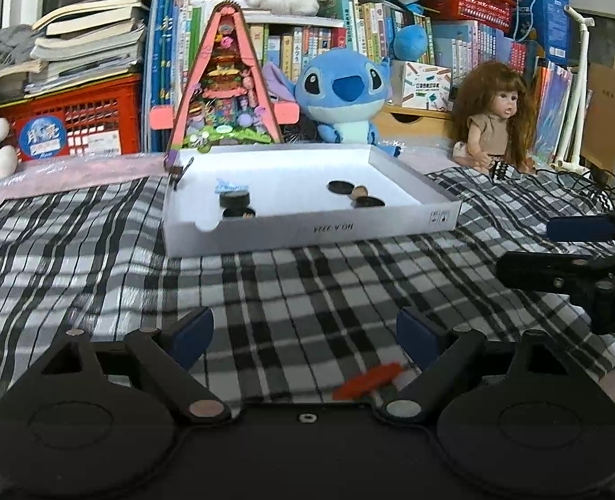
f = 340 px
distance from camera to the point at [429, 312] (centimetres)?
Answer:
It's 24.1 centimetres away.
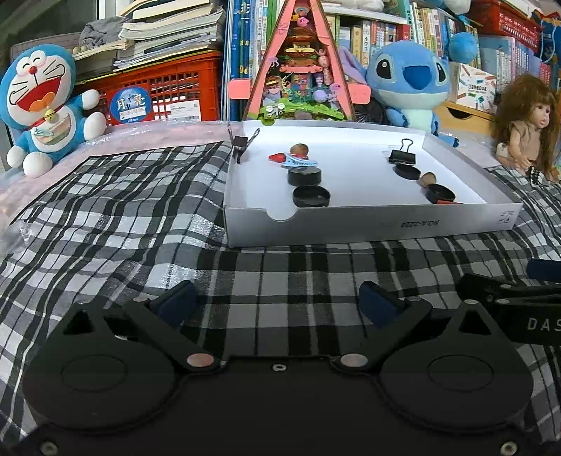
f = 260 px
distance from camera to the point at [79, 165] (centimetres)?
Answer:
It's 32.0 centimetres away.
